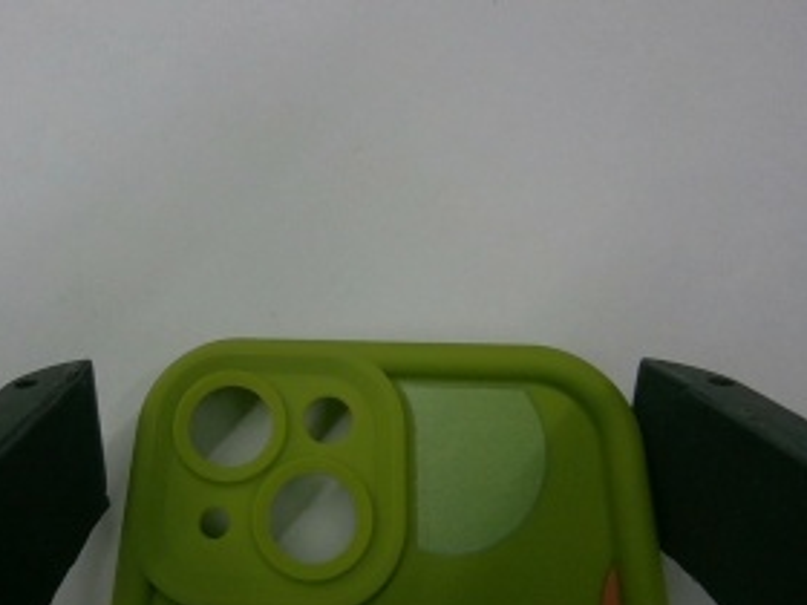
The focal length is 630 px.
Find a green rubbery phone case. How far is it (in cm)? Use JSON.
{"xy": [387, 522], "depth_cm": 8.6}
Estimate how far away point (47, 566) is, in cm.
7.4
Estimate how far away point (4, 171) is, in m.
0.137
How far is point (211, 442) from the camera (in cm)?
9.3
